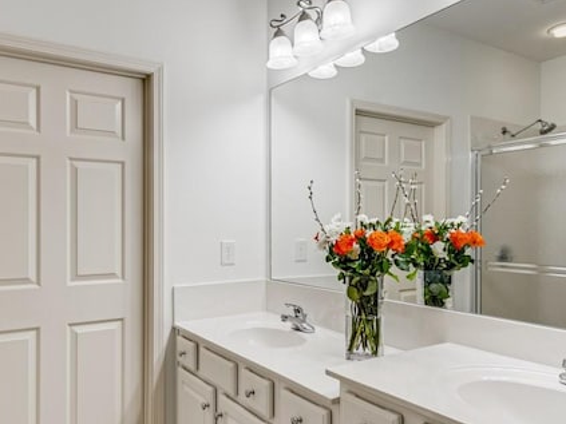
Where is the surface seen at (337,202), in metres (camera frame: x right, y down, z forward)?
(0.24, -0.04, 2.12)

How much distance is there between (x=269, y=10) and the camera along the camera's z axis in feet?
8.41

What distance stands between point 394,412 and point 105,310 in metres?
1.52

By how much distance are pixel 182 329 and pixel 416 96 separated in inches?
55.2

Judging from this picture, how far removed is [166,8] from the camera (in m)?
2.28

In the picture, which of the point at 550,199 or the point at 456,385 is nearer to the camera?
the point at 456,385

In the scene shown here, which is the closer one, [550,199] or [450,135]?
[550,199]

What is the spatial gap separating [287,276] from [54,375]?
1.13 metres

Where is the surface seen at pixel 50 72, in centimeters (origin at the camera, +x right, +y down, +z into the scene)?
(-100, -60, 208)

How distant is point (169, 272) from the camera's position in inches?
89.2

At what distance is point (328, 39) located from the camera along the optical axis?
2.06 m

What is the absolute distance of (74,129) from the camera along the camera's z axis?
2.13 m

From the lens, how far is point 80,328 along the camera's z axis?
7.01 ft

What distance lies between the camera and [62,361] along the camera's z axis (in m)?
2.09

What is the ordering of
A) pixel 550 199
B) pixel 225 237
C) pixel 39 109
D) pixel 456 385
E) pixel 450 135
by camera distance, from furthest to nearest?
pixel 225 237, pixel 39 109, pixel 450 135, pixel 550 199, pixel 456 385

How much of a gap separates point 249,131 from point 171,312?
990 mm

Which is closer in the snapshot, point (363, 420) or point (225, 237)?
point (363, 420)

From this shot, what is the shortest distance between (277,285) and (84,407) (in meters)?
1.03

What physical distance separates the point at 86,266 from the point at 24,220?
32 centimetres

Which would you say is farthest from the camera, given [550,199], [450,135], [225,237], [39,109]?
[225,237]

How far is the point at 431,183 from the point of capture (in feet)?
5.62

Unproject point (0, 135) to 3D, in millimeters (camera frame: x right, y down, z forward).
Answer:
(-1157, -313, 1982)

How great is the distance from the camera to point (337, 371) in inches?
50.2
